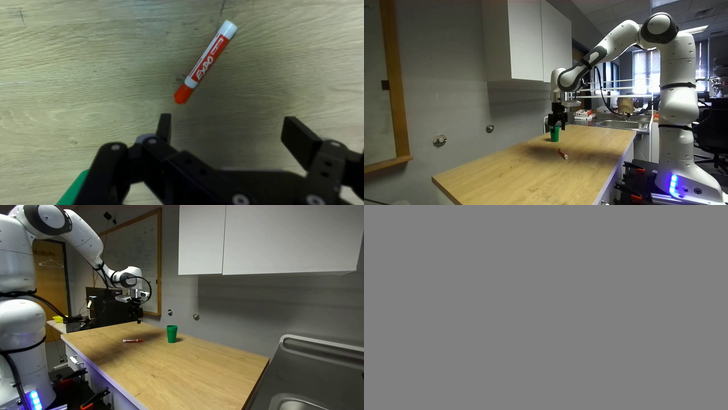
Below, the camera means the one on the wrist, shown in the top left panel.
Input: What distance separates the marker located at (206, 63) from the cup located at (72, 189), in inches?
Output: 9.8 inches
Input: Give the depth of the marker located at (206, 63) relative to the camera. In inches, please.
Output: 10.4 inches
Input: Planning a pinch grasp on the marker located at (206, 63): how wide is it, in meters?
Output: 0.018 meters
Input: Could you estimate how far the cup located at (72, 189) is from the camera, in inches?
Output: 11.3 inches
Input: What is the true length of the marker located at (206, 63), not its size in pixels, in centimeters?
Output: 12.3 centimeters
